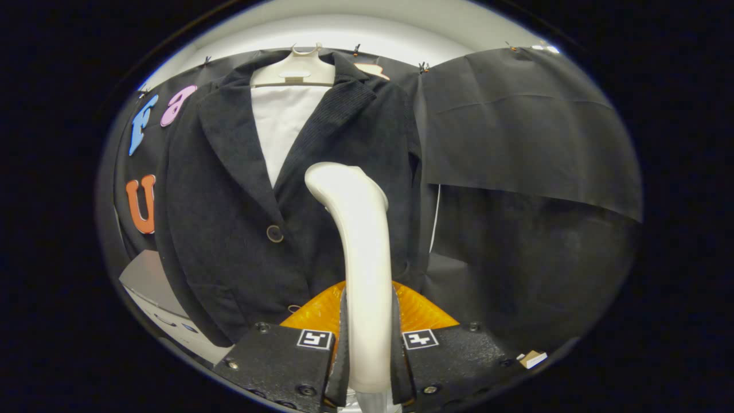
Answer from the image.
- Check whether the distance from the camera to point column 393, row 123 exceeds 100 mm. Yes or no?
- Yes
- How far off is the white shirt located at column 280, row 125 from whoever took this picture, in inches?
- About 7 in from the camera.
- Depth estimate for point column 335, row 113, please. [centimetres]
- Roughly 18 cm.
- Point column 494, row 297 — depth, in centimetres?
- The camera is 52 cm from point column 494, row 297.
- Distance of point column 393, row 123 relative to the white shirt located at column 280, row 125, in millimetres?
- About 148 mm, straight-line.
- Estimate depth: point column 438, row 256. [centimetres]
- Roughly 80 cm from the viewpoint.
